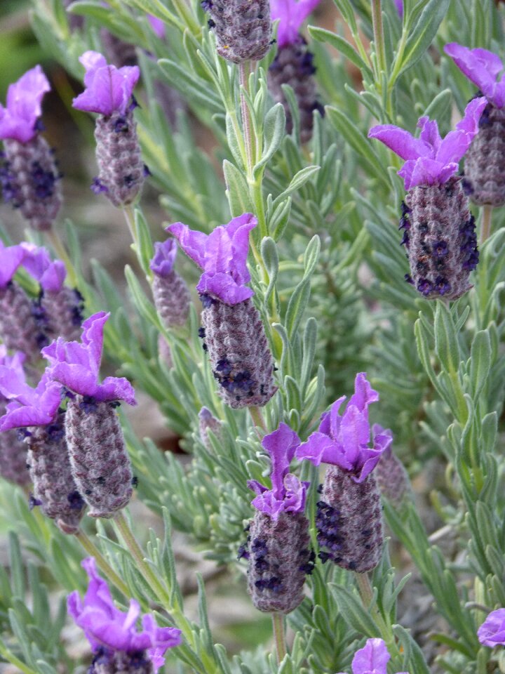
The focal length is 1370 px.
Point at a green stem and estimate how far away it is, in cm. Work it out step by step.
Pixel: (102, 562)
Opposite edges: (77, 531), (128, 595)
Apparent size = √((128 - 77)² + (595 - 531)²) = 82 px
Real size ≈ 2.0 cm
Depth = focal length × real size / apparent size = 1370 × 2.0 / 82 = 33.4 cm
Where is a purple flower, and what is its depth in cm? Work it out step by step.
Pixel: (431, 147)
Opposite edges: (402, 158), (477, 128)
Apparent size = √((477 - 402)² + (158 - 128)²) = 81 px
Real size ≈ 1.8 cm
Depth = focal length × real size / apparent size = 1370 × 1.8 / 81 = 30.4 cm
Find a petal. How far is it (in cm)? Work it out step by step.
Pixel: (400, 142)
Opposite edges: (371, 128), (431, 155)
Apparent size = √((431 - 371)² + (155 - 128)²) = 66 px
Real size ≈ 1.5 cm
Depth = focal length × real size / apparent size = 1370 × 1.5 / 66 = 31.1 cm
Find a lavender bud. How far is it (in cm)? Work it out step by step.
Pixel: (439, 239)
Opposite edges: (435, 184), (445, 297)
Apparent size = √((445 - 435)² + (297 - 184)²) = 113 px
Real size ≈ 2.6 cm
Depth = focal length × real size / apparent size = 1370 × 2.6 / 113 = 31.5 cm
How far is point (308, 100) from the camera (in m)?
0.422
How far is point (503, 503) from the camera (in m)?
0.388
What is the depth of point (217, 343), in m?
0.307
